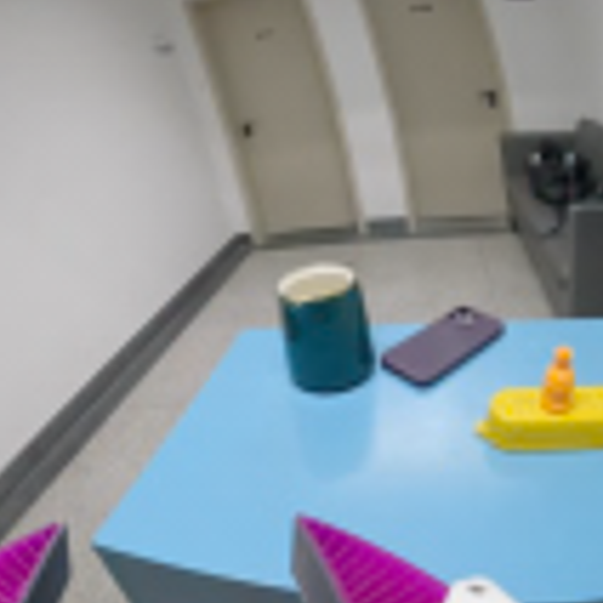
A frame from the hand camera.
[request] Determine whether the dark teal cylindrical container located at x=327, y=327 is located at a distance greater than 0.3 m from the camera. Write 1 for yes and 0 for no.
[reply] 1
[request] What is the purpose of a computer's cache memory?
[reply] Storing frequently used data for quick access
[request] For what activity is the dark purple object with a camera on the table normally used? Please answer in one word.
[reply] Communication
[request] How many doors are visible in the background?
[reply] There are two doors visible in the background.
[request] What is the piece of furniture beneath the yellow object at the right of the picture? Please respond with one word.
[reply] Table
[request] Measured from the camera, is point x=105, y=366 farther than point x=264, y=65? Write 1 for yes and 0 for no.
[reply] 0
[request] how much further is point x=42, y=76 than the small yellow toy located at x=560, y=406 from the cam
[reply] It's 1.64 m farther away.
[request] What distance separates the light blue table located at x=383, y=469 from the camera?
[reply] Estimated at 0.43 m.
